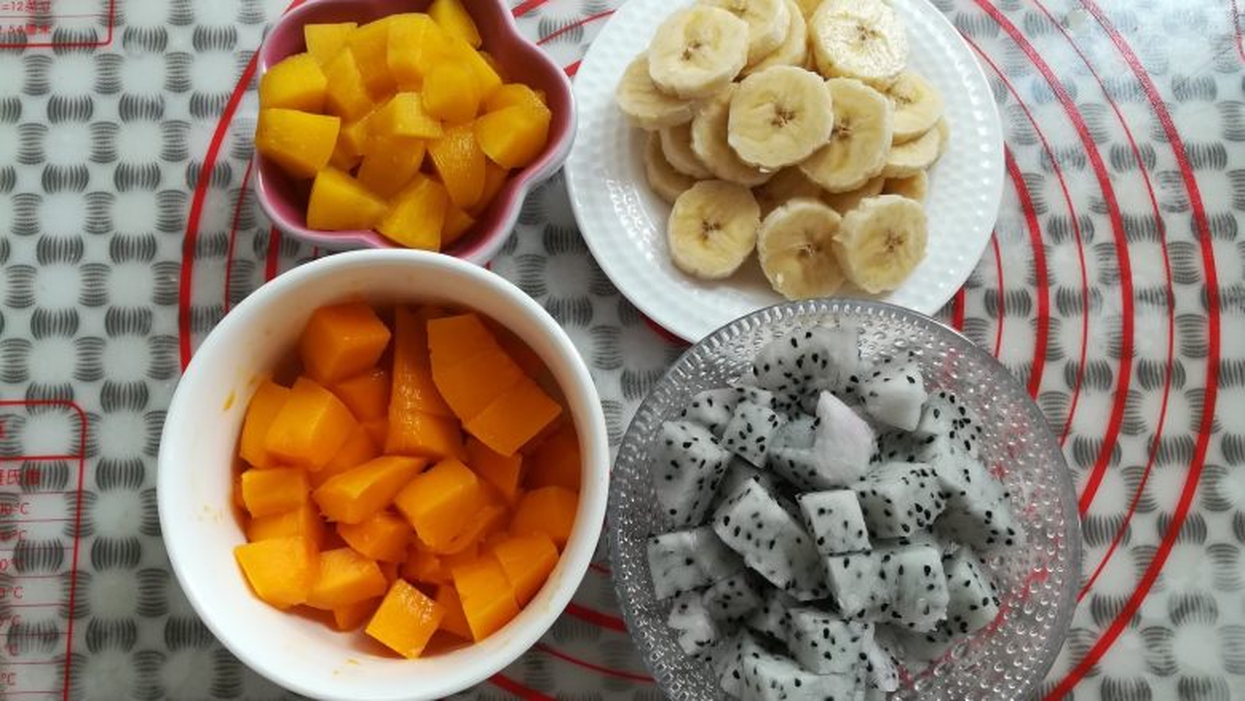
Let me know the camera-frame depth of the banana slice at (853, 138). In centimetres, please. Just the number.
46.3
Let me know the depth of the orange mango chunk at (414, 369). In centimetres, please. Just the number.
41.7
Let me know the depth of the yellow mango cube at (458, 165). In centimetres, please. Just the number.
44.1
